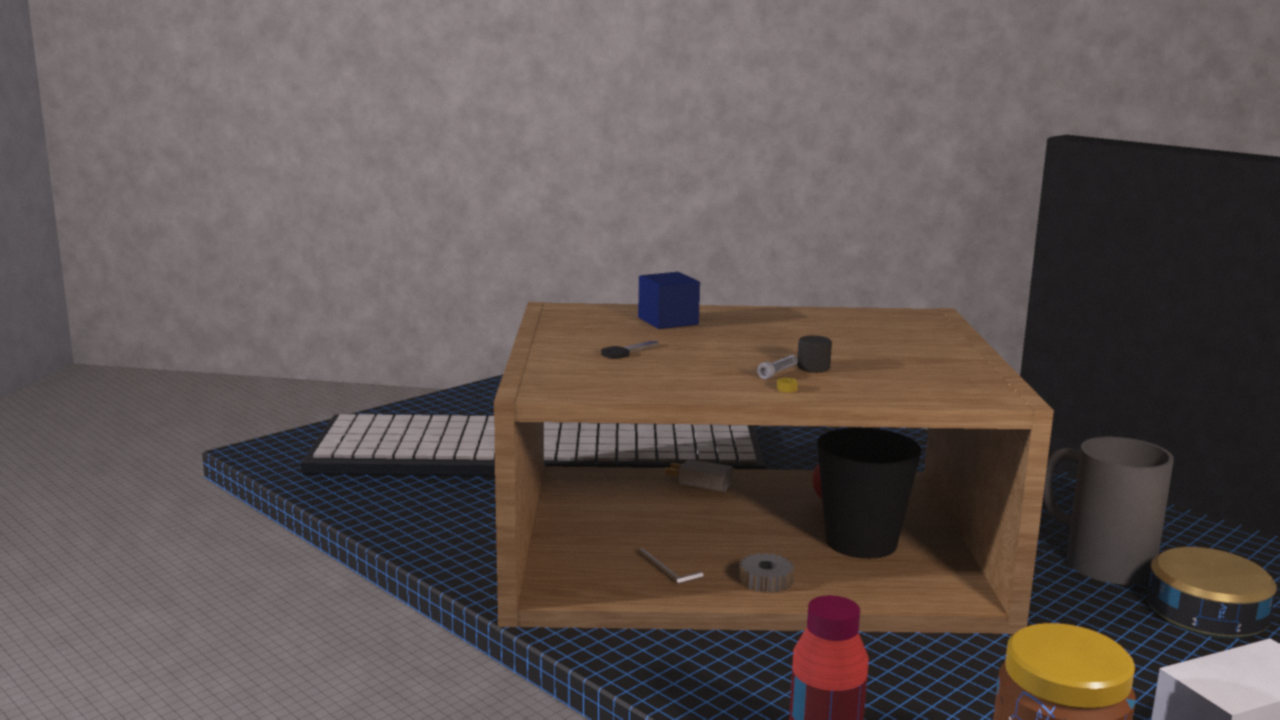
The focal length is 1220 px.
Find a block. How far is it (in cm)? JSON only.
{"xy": [668, 300], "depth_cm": 100.4}
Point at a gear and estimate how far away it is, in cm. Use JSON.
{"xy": [766, 572], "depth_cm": 90.9}
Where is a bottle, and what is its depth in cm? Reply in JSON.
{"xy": [829, 663], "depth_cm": 69.5}
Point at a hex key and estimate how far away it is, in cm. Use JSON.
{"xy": [668, 570], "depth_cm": 92.8}
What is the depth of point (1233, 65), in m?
3.252
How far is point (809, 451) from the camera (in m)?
1.217
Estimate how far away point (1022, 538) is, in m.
0.858
